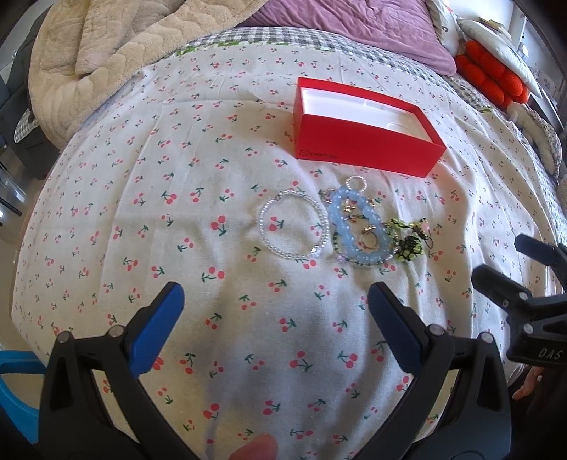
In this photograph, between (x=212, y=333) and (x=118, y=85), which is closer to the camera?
(x=212, y=333)

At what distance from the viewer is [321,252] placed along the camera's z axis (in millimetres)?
177

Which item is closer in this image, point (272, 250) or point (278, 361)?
point (278, 361)

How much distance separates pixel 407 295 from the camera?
0.518ft

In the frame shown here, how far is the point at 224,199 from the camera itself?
19.3 centimetres

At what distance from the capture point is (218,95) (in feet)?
0.88

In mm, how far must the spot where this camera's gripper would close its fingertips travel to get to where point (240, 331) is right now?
49

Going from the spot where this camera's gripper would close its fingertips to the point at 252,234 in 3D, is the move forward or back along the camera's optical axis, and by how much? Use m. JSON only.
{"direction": "forward", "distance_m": 0.048}

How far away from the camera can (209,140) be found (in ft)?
0.75

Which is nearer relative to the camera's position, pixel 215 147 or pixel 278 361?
pixel 278 361

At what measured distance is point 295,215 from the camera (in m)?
0.19

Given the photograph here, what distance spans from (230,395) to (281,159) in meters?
0.21

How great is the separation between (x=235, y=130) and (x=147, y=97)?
0.24 m

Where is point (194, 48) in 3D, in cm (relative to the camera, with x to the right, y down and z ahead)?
(-16.6, -36.5, 32.4)

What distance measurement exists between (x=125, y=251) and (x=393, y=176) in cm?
29.3

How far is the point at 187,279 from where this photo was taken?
158 mm

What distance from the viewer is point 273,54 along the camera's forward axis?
320mm

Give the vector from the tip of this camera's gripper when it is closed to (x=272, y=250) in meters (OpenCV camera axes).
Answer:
(-0.001, -0.013, 0.043)

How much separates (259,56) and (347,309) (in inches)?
16.53

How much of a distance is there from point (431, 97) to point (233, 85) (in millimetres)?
436

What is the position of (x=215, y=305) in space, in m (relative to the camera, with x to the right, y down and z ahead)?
(-0.043, 0.061, 0.150)

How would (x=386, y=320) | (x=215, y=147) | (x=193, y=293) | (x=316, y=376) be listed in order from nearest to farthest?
(x=386, y=320), (x=316, y=376), (x=193, y=293), (x=215, y=147)

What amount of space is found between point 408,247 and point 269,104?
0.811 feet

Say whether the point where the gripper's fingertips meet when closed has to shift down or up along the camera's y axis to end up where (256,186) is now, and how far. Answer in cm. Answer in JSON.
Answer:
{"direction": "up", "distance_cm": 6.9}

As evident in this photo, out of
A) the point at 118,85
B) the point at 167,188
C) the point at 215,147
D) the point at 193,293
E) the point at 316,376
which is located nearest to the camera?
the point at 316,376

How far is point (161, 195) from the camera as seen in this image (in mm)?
196

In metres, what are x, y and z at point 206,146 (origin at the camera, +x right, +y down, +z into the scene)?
(-0.075, -0.086, 0.224)
